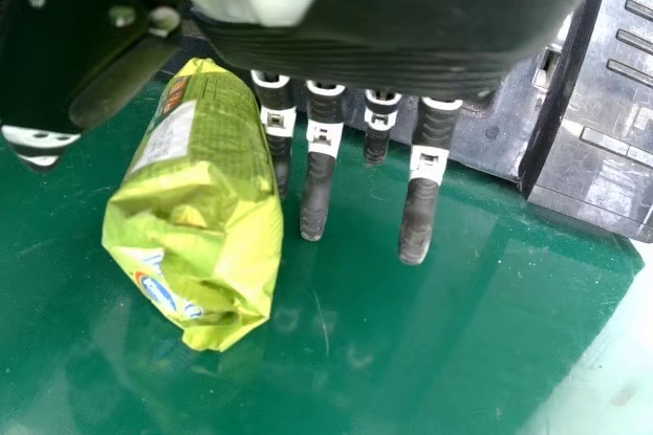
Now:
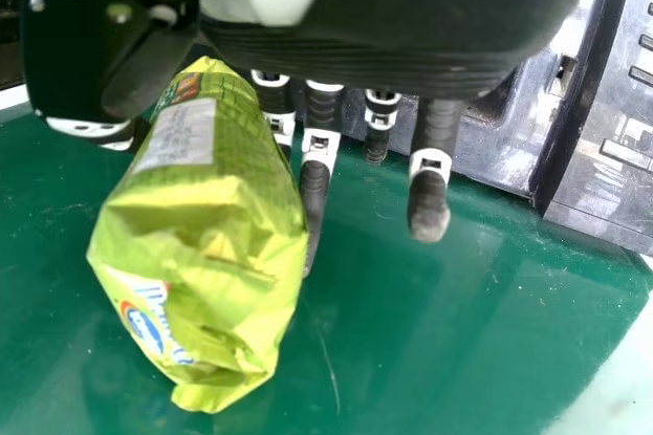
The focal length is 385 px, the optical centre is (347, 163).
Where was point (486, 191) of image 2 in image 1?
[477, 176]
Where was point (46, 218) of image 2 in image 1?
[79, 199]
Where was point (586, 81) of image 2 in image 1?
[568, 73]
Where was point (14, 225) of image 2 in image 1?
[50, 206]
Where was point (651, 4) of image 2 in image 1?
[628, 0]
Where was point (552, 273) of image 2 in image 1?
[533, 250]
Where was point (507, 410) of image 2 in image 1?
[478, 363]
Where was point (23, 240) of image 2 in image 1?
[60, 217]
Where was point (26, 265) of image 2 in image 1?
[64, 238]
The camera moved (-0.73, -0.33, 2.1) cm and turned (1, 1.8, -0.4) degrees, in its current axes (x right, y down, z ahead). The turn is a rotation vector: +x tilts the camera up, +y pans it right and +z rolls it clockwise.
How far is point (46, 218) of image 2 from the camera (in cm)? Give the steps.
Match in image 1: (79, 199)
Lens distortion: too large to triangulate
Depth ≈ 11.2 cm
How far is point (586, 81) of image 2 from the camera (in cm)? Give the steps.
Match in image 1: (568, 73)
Lens distortion: too large to triangulate
Depth ≈ 17.9 cm
